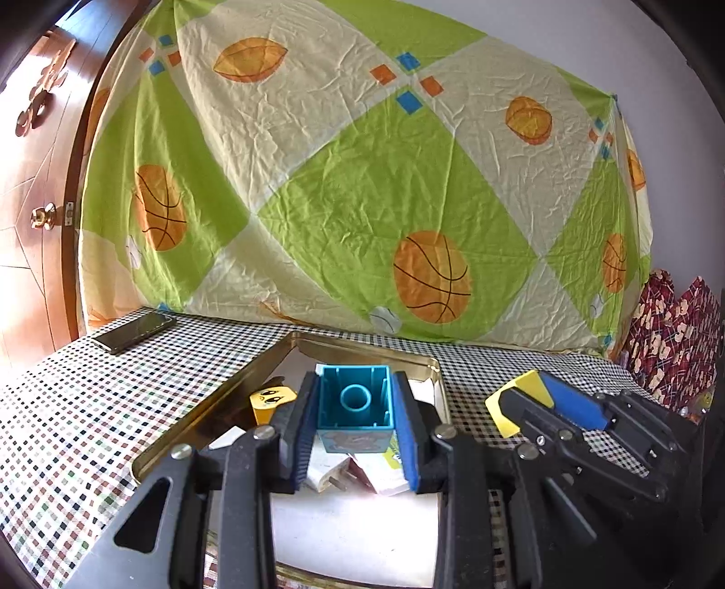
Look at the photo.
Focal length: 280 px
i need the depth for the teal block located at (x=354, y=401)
12.1 cm
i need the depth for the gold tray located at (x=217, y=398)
20.8 cm
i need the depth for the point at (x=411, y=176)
41.5 cm
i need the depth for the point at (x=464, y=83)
36.7 cm
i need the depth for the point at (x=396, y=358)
34.0 cm
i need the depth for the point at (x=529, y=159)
41.5 cm
